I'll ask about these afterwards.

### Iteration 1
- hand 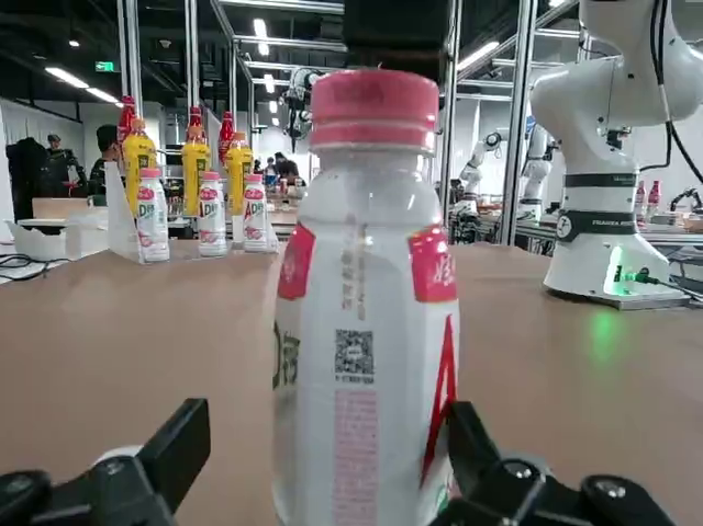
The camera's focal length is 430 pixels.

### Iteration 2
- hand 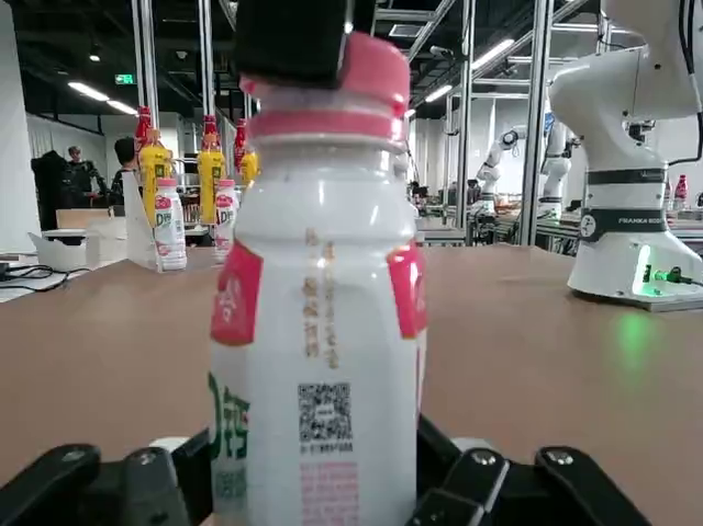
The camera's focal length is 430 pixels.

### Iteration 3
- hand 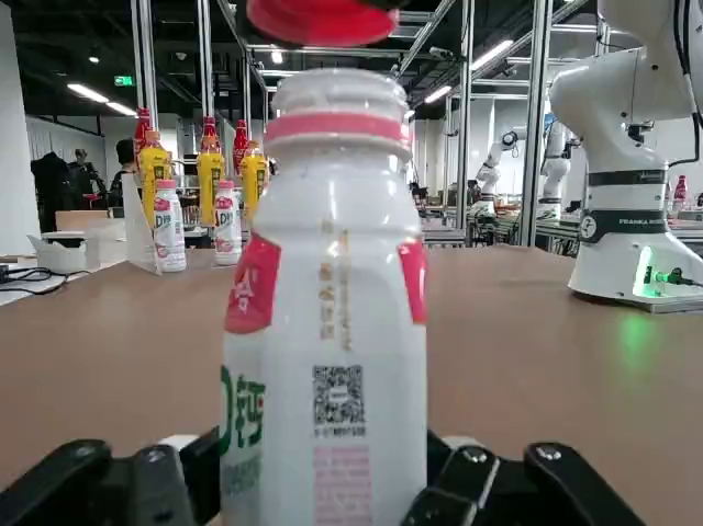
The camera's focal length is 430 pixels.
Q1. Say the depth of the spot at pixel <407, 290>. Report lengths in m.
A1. Around 0.104 m.

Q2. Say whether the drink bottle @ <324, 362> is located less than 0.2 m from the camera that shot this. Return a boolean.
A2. true

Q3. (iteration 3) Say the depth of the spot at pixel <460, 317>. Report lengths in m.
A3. Looks like 0.594 m.

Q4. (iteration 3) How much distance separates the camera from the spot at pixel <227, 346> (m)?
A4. Close to 0.106 m.

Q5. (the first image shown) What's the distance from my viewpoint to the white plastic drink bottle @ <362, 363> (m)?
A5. Close to 0.118 m.

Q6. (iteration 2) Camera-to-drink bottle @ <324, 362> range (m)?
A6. It's 0.095 m away.

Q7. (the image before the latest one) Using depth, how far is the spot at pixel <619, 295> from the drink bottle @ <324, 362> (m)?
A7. It comes to 0.695 m.

